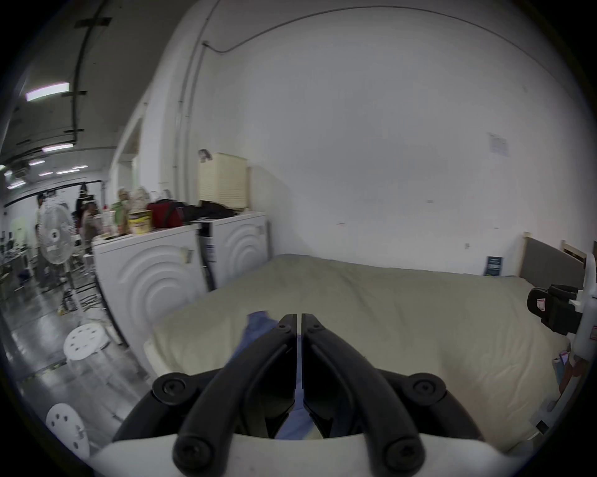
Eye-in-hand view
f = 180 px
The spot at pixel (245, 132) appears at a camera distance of 1.487m.
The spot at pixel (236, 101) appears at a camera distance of 1.441m.
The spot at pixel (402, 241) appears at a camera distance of 1.111m.
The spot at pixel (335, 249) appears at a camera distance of 1.346m.
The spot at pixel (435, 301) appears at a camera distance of 0.630m.
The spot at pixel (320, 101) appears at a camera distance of 1.134m.
